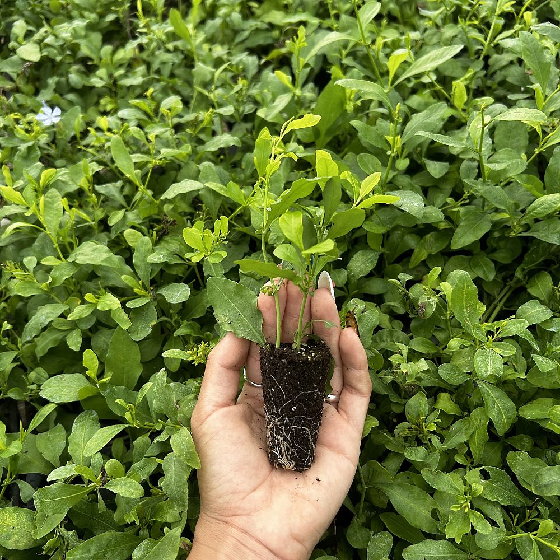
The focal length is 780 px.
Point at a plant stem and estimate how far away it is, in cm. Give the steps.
Pixel: (265, 256)
Opposite edges: (272, 147), (277, 347)
Size in pixels = sqrt((277 - 272)**2 + (347 - 147)**2) = 200 px
Physical size ~ 9.9 cm
Depth = focal length * physical size / size in pixels = 780 * 9.9 / 200 = 38.6 cm
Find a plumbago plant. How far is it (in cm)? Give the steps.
Pixel: (295, 268)
Opposite edges: (278, 464), (298, 120)
Size in pixels = sqrt((298 - 278)**2 + (464 - 120)**2) = 345 px
Physical size ~ 17.1 cm
Depth = focal length * physical size / size in pixels = 780 * 17.1 / 345 = 38.7 cm
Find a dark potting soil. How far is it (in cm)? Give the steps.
Pixel: (294, 400)
Opposite edges: (289, 469), (302, 345)
Size in pixels = sqrt((302 - 289)**2 + (469 - 345)**2) = 125 px
Physical size ~ 6.1 cm
Depth = focal length * physical size / size in pixels = 780 * 6.1 / 125 = 38.1 cm
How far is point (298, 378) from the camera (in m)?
0.379
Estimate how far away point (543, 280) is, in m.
0.433
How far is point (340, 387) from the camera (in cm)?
40.8
